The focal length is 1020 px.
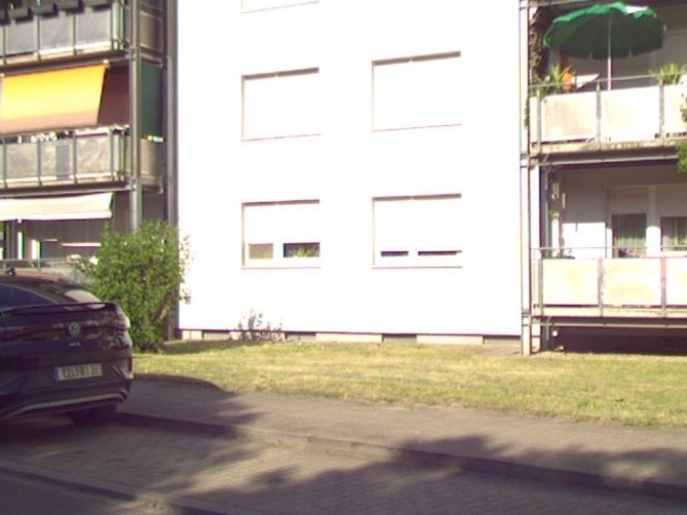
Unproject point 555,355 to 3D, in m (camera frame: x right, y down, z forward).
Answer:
(3.87, 1.74, 18.62)

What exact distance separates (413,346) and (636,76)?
22.0 ft

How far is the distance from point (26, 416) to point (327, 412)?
286 cm

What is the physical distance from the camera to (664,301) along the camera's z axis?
16.6 metres

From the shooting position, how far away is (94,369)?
9532mm

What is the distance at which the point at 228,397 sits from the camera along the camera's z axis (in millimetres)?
11749

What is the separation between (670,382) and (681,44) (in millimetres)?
8793

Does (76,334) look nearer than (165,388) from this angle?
Yes

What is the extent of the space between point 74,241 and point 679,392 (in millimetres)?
17985

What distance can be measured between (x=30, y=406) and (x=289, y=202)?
1322 cm

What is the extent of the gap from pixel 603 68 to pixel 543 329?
4.95 m

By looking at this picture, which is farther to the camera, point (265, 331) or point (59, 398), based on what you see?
point (265, 331)

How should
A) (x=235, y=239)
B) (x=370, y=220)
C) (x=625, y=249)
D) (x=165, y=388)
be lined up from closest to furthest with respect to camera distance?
(x=165, y=388), (x=625, y=249), (x=370, y=220), (x=235, y=239)

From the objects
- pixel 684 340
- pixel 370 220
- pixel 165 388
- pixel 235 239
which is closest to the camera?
pixel 165 388

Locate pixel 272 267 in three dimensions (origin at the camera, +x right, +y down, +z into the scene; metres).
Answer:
(-1.54, 0.20, 22.43)

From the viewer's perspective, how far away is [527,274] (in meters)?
19.5

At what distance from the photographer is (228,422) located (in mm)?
9891

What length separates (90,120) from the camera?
22386 millimetres

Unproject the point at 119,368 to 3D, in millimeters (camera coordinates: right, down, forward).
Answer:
(-2163, 1047, 9968)

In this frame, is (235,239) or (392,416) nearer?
(392,416)

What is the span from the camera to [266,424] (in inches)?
381

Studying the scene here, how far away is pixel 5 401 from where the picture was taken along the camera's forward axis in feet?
29.6

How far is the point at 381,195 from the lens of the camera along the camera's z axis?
20971 mm
